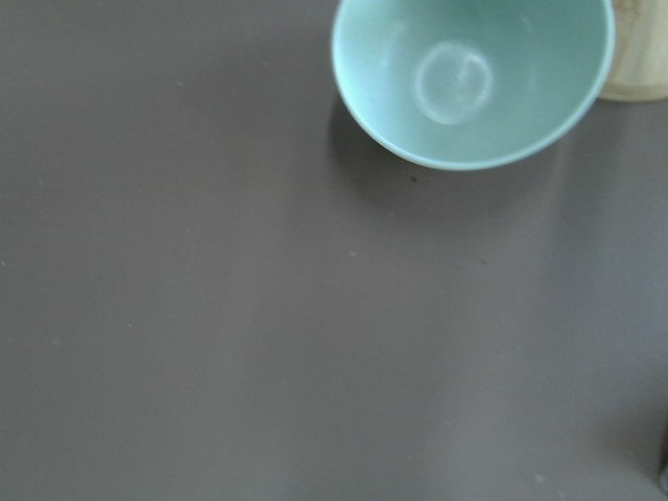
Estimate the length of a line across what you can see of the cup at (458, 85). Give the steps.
Physical span ≈ 12.5 cm
Endpoints: (337, 85), (602, 85)
Span in pixels = 602 - 337 = 265 px
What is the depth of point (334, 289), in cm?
29.7
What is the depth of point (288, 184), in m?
0.305
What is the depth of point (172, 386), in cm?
30.9
